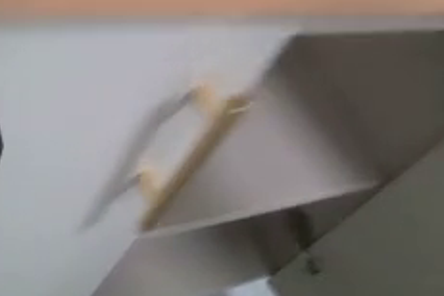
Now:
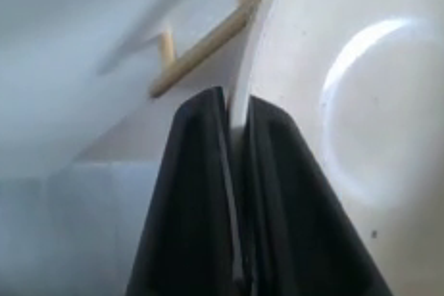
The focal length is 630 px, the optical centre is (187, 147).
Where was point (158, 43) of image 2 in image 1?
[138, 181]
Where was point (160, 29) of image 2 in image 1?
[139, 169]
